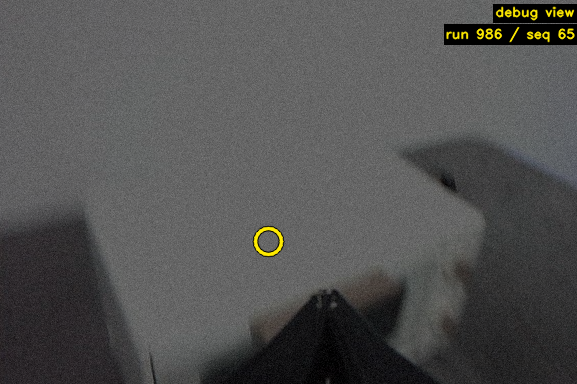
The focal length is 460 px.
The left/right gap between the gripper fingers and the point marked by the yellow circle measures 5.4 cm to the left.
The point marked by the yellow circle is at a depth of 42.0 cm.
